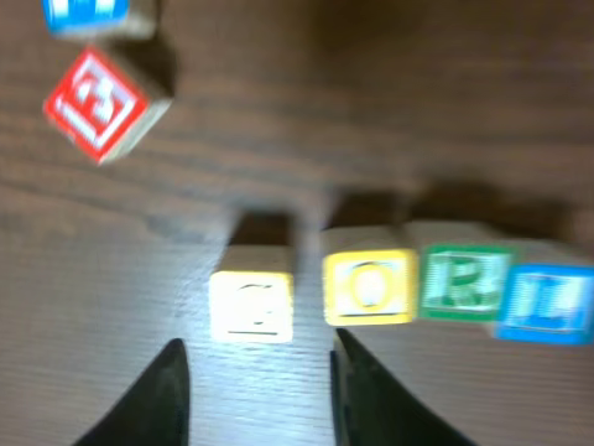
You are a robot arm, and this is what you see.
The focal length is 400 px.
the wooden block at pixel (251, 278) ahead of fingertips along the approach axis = 0.059 m
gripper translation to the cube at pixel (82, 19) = Left: 0.057 m, up: 0.077 m and forward: 0.079 m
